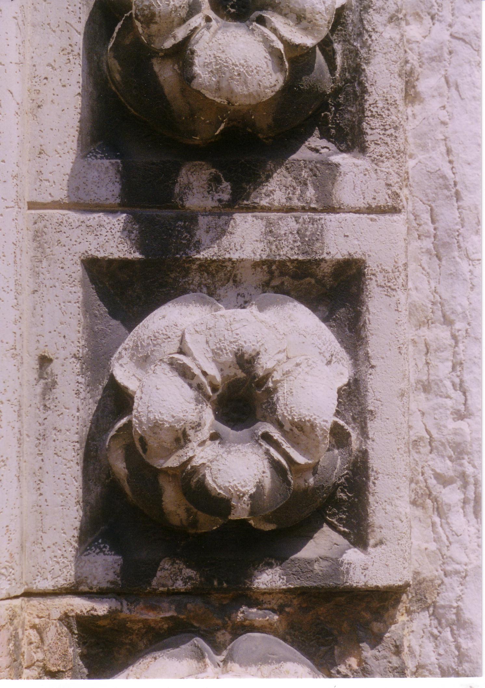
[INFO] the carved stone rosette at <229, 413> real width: 0.273 meters
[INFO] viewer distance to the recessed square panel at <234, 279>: 0.943 meters
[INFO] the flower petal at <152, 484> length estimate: 0.143 meters
